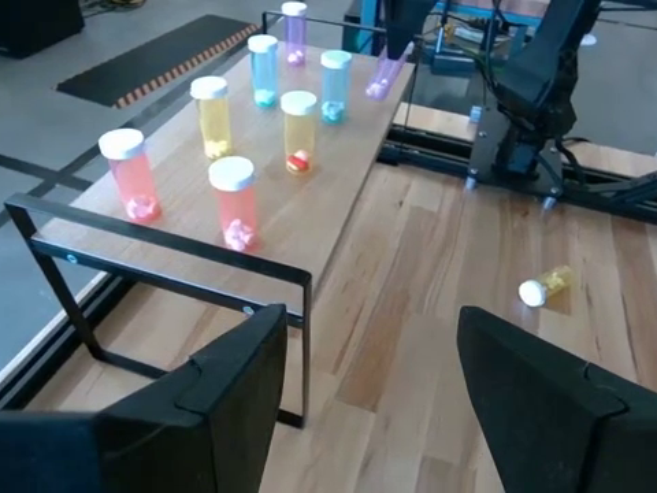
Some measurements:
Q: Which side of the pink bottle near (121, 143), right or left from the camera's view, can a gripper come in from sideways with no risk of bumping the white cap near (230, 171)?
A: left
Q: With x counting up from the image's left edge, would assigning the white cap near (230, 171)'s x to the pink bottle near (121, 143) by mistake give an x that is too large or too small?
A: too large
